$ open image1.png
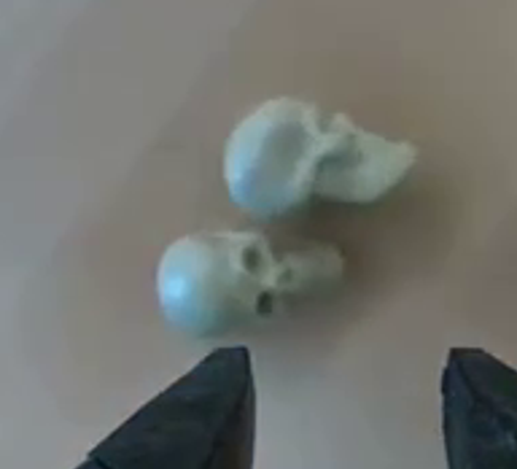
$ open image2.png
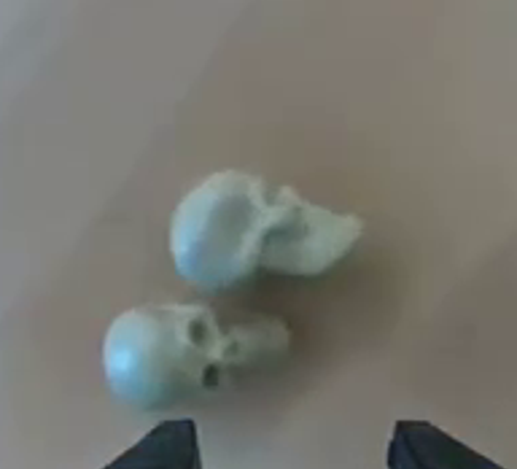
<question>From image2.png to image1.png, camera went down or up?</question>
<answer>down</answer>
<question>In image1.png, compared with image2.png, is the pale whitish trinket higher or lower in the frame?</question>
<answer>higher</answer>
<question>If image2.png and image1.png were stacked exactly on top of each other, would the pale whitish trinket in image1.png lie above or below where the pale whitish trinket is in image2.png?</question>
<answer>above</answer>
